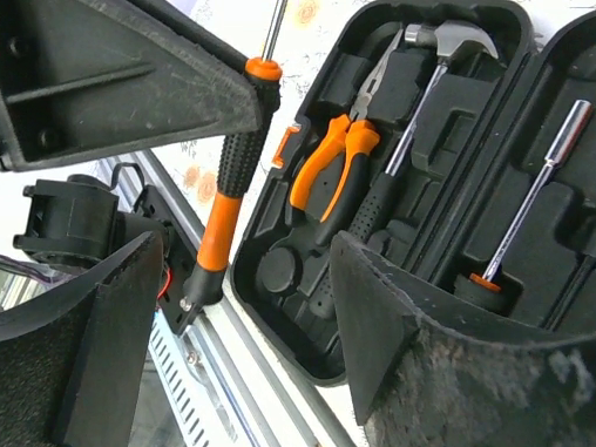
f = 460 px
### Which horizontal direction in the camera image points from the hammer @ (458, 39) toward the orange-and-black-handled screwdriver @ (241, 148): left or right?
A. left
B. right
A.

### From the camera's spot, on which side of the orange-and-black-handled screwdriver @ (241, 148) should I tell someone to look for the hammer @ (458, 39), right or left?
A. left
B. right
B.

